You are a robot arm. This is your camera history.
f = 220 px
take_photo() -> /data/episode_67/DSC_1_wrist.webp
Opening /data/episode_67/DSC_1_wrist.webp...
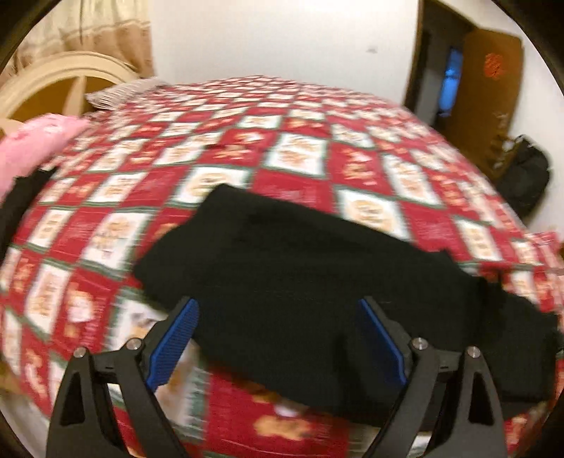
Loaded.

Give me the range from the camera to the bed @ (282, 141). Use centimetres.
34.0 centimeters
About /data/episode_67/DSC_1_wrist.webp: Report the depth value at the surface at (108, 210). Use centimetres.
21.6 centimeters
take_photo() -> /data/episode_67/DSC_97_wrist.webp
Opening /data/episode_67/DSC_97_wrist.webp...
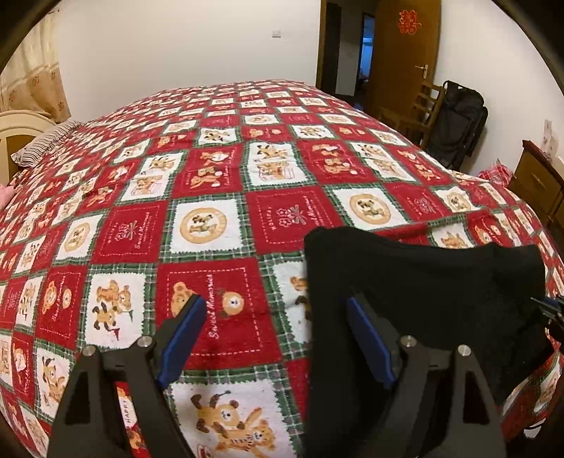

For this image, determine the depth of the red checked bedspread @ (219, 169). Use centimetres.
29.7 centimeters
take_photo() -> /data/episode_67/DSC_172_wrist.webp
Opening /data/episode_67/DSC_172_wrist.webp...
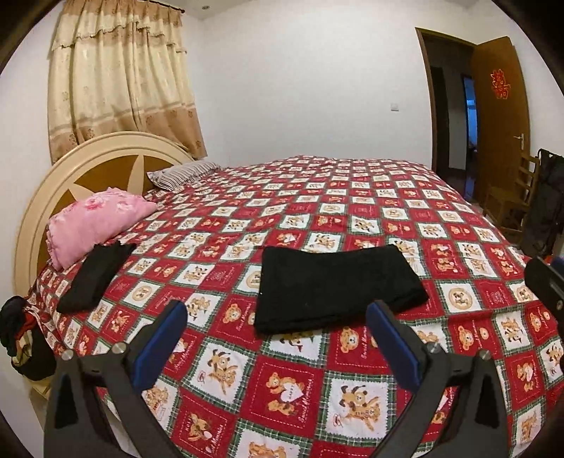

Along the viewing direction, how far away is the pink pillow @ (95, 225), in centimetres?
68.4 centimeters
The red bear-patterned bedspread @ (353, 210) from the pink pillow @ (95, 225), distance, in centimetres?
100.3 centimeters
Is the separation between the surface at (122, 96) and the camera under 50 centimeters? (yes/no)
No
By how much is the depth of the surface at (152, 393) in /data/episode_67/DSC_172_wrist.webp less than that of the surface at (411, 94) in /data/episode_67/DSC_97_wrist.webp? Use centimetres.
121.0 centimeters
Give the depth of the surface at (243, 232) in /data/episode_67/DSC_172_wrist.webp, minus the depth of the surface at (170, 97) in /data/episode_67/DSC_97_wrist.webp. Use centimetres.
-25.9 centimeters
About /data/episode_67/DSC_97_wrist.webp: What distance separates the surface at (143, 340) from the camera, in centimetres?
7.2 centimeters
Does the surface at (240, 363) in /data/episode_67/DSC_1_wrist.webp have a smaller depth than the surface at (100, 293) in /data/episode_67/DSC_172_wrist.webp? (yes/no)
Yes
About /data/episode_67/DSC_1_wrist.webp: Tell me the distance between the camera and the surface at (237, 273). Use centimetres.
14.5 centimeters
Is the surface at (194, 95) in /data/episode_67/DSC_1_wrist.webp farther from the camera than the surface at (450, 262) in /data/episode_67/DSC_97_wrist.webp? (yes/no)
Yes
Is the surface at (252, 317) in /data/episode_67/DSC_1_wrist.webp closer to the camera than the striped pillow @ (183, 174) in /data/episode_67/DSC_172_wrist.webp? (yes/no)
Yes
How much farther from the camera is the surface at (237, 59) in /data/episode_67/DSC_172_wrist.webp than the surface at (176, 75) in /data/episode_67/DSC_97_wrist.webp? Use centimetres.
33.1 centimeters
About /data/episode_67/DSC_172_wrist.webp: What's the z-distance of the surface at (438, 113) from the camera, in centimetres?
249.9 centimeters
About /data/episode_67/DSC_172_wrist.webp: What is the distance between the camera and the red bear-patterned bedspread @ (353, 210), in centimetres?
61.0 centimeters
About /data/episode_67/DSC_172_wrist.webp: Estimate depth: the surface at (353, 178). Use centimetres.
91.8 centimeters
